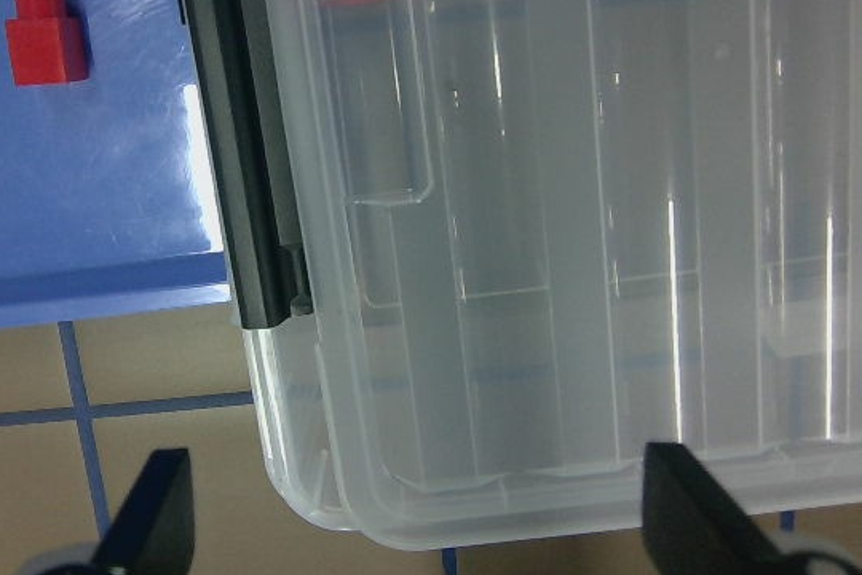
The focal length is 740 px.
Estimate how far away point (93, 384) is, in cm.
49.3
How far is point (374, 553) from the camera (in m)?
0.519
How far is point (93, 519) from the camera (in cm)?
51.7
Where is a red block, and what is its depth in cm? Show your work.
Position in the image: (43, 37)
Opposite edges: (7, 39), (81, 27)
Apparent size = √((81 - 7)² + (39 - 27)²) = 75 px
Real size ≈ 4.1 cm
Distance = focal length × real size / apparent size = 740 × 4.1 / 75 = 40.5 cm
